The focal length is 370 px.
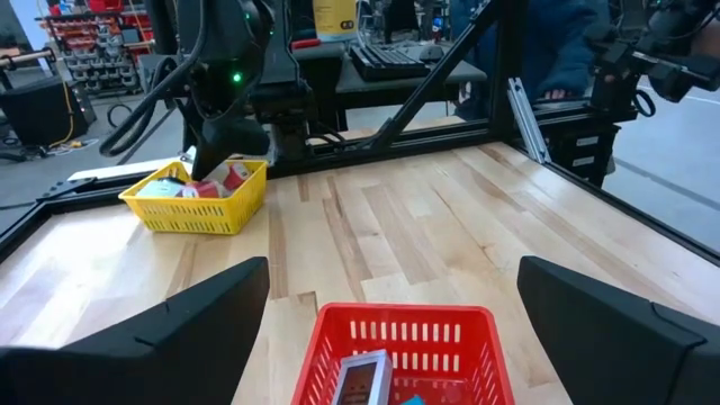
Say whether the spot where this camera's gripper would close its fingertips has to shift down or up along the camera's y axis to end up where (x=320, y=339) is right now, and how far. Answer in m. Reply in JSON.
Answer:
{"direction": "down", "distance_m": 0.065}

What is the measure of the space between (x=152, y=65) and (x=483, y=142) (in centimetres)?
50.3

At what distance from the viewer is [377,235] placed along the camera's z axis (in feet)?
1.379

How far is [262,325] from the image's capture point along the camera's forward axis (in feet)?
1.027

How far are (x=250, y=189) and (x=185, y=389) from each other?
409 millimetres

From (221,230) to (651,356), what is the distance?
0.440 m

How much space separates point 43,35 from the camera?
12.622 feet

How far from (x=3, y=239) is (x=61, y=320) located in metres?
0.206

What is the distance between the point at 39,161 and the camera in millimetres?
3338

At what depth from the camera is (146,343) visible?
0.058 meters

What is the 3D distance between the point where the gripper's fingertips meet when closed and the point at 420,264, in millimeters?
265

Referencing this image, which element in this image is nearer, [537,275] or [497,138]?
[537,275]

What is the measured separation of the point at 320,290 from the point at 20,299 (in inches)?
12.18

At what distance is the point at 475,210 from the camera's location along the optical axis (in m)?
0.450

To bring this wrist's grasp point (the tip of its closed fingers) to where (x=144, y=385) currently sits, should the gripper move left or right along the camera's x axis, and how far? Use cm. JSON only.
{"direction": "left", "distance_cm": 4.4}

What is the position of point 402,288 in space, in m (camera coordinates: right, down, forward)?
(0.036, 0.077, 0.340)

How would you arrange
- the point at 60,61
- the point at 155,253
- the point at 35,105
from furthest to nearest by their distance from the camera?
the point at 60,61, the point at 35,105, the point at 155,253

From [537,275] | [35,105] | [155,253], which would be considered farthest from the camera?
[35,105]

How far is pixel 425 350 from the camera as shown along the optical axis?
0.249 metres

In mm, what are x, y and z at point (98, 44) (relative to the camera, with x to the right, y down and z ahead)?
(-3036, -1850, 4124)

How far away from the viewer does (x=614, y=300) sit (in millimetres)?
74

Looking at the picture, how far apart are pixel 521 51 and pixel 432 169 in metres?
0.236

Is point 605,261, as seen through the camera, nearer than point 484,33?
Yes

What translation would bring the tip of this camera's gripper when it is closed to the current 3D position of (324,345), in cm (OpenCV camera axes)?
(-3.5, 7.2, 12.6)

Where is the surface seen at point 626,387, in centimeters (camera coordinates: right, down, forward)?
(5.0, 3.5, 6.9)

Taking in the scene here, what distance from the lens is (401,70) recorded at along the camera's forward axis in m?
0.852

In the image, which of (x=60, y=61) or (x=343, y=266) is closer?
(x=343, y=266)
